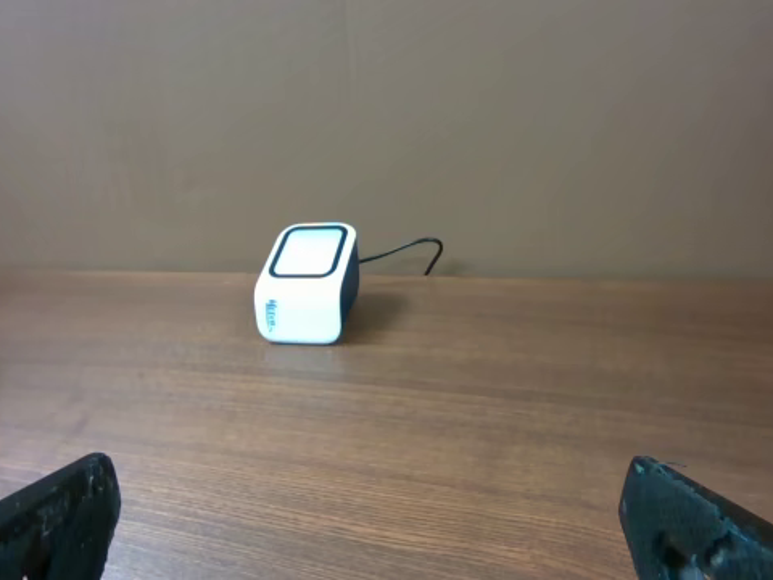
**Question:** Where's the white barcode scanner at [305, 290] relative to the claw, left or right? Use a full sentence.
**Answer:** To line up with the white barcode scanner at [305, 290], the gripper must shift left.

**Question:** Along the approach vector, what's the offset from the TCP to the white barcode scanner at [305, 290], in cm? Use a full sentence.
**Answer:** Along the tool axis, the white barcode scanner at [305, 290] sits beyond the tool tip by 38.6 cm.

